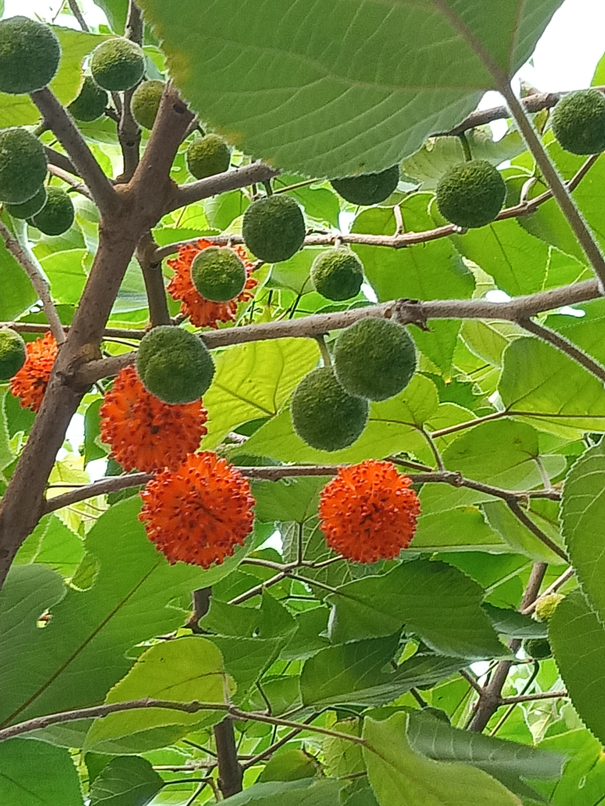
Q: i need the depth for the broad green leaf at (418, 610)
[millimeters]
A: approximately 456 millimeters
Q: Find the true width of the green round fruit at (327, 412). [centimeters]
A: approximately 2 centimeters
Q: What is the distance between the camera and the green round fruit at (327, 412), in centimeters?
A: approximately 38 centimeters
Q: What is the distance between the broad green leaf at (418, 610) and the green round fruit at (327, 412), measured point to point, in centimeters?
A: approximately 10 centimeters
